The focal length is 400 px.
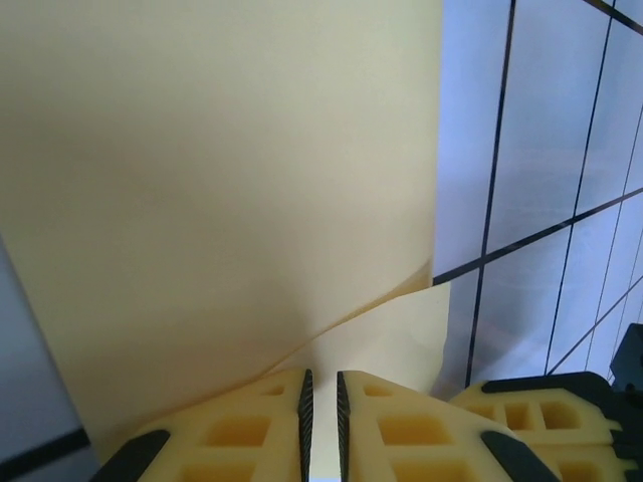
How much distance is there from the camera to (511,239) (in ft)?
0.539

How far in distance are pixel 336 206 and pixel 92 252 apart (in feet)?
0.169

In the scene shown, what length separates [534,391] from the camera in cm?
13.2

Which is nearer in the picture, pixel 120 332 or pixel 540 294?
pixel 120 332

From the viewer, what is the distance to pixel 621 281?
1.106 feet

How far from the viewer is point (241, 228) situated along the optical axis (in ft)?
0.255

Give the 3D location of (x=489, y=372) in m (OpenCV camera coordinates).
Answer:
(0.078, 0.059, 0.181)

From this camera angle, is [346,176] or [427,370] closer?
[346,176]

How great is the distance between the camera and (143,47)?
0.059 meters

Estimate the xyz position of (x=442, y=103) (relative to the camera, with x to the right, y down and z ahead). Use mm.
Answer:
(35, -39, 112)

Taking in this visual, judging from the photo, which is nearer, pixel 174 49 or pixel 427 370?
pixel 174 49

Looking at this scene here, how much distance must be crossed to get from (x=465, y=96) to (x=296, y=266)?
0.076m

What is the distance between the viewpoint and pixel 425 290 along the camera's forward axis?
0.126 metres

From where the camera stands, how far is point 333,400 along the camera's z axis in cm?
10.8

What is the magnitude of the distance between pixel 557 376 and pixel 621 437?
0.086 ft

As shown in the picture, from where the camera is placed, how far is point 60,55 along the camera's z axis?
5.3 cm

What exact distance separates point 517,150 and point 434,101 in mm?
60
